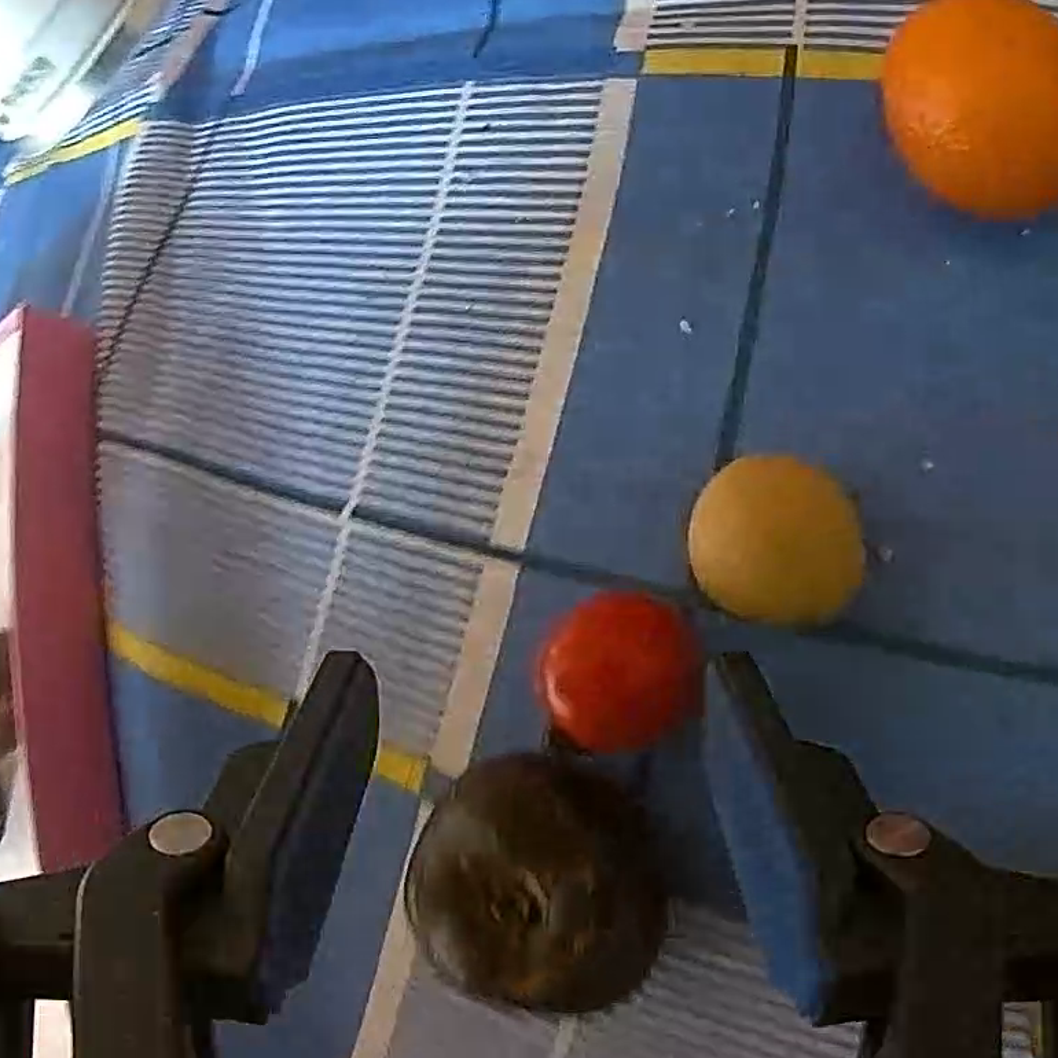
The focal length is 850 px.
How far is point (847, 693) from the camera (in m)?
0.124
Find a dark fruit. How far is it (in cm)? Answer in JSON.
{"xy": [535, 891], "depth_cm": 11.6}
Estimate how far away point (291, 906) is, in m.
0.075
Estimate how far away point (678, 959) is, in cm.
12.3
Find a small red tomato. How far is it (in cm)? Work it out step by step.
Location: (618, 661)
Edge pixels: (549, 717), (689, 624)
Apparent size = √((689 - 549)² + (717 - 624)²) = 168 px
True size ≈ 2.6 cm
Depth = focal length · true size / apparent size = 850 · 2.6 / 168 = 13.2 cm
